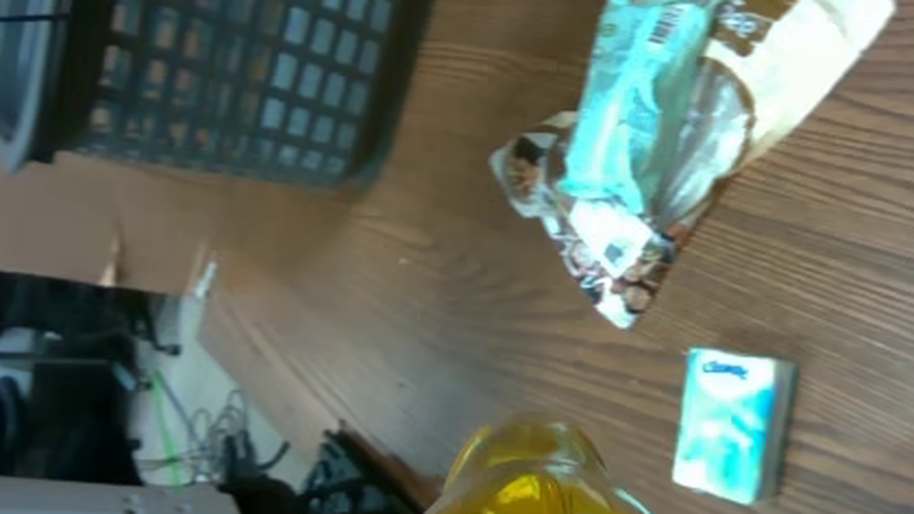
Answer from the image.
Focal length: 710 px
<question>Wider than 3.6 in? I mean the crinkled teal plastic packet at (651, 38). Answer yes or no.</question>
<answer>no</answer>
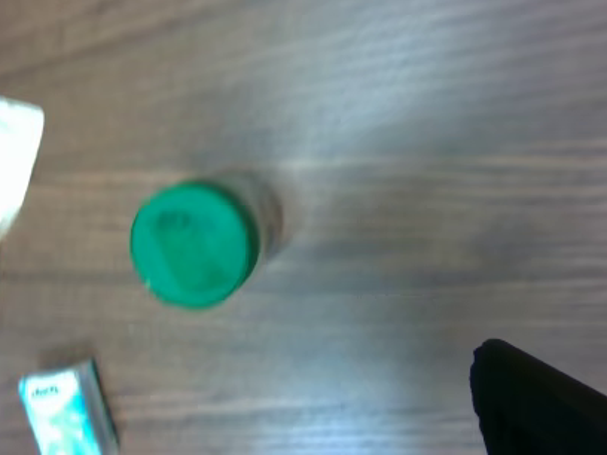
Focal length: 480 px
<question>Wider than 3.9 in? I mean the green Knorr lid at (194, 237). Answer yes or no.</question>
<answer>no</answer>
